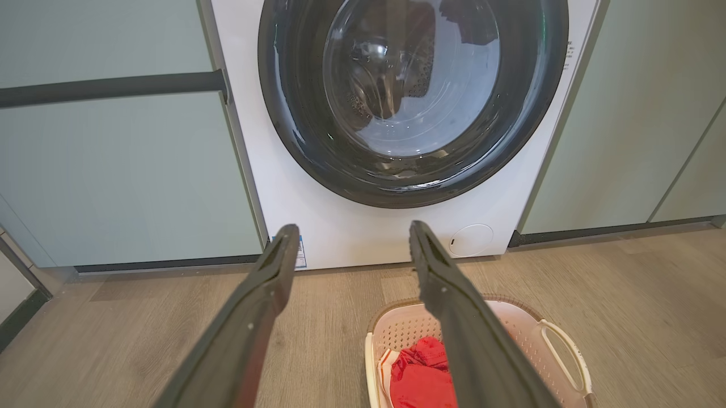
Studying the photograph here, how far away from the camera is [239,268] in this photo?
0.756m

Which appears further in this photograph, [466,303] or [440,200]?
[440,200]

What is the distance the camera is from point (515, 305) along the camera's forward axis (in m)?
0.470

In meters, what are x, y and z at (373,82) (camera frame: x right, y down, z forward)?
(0.020, -0.196, 0.483)

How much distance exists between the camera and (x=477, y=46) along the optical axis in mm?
453

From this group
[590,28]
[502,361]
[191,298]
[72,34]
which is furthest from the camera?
[191,298]

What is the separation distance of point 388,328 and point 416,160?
317mm

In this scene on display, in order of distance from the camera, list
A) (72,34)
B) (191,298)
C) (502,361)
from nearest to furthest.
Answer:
(502,361), (72,34), (191,298)

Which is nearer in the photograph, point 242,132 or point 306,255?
point 242,132

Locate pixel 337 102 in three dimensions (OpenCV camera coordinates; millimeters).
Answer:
(-43, -163, 490)

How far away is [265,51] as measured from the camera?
15.57 inches

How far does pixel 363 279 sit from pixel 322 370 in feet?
0.770

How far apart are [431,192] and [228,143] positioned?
0.396 m

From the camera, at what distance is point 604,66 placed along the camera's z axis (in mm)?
505

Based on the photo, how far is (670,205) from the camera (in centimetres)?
74.6

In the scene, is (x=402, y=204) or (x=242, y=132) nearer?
(x=242, y=132)

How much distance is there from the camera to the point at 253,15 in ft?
1.291

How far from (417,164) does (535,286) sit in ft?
1.536

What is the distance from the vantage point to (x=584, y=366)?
361mm

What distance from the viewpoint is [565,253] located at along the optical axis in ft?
2.597

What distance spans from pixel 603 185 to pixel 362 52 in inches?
26.33

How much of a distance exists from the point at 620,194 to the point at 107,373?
1247mm

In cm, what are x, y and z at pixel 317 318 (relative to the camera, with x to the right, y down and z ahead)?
(-9.9, 27.8, 62.2)
